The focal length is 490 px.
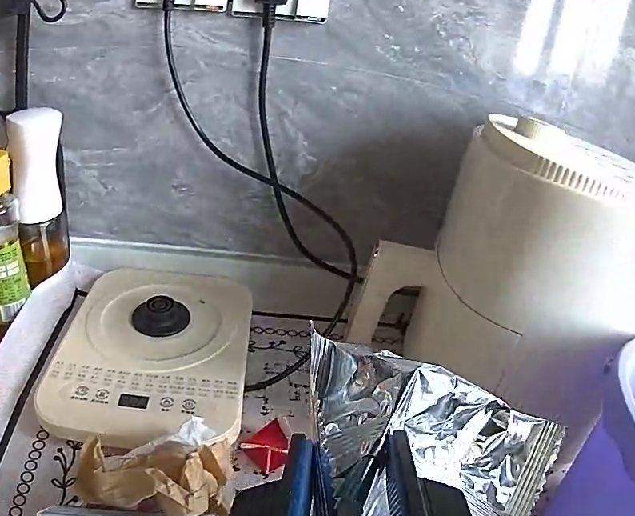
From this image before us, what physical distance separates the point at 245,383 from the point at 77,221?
26.3cm

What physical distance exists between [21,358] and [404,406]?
390mm

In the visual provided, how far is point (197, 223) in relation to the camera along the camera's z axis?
0.51 metres

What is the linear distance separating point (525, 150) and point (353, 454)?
0.25m

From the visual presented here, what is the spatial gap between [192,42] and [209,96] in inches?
2.23

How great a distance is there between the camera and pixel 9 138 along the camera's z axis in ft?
1.23

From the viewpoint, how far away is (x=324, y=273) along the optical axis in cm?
53.0

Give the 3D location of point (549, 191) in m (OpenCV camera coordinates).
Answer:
(0.142, -0.045, 0.281)

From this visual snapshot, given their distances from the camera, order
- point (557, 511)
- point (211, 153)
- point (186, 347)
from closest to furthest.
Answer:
point (557, 511) → point (186, 347) → point (211, 153)

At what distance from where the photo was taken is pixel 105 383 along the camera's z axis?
361 mm

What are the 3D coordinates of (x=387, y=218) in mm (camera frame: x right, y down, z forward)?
(73, -43, 518)

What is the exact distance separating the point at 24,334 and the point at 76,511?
0.742 feet

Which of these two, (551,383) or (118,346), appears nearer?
(551,383)

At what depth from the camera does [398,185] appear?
0.50 metres

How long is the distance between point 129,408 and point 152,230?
221 millimetres

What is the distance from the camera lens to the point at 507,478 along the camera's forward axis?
13.1cm

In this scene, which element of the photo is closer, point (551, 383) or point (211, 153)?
point (551, 383)

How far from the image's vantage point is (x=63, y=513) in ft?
0.73

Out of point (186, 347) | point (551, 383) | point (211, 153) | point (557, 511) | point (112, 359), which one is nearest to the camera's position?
point (557, 511)

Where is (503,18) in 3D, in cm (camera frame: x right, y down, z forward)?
(17.5, -24.0, 41.8)

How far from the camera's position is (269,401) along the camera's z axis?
412 millimetres

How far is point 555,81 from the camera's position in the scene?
44.8 cm

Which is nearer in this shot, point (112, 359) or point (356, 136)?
point (112, 359)
